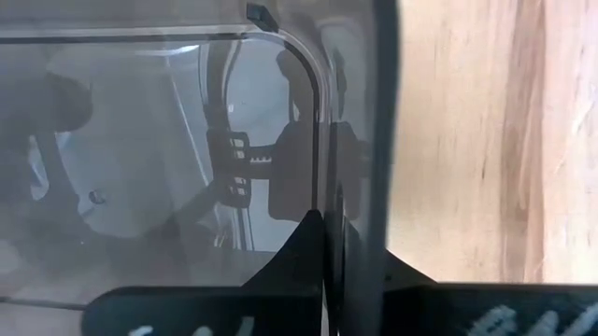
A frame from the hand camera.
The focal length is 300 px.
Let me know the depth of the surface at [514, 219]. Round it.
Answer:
11 cm
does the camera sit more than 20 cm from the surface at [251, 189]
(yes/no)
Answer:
no
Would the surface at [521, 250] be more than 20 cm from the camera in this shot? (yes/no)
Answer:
no
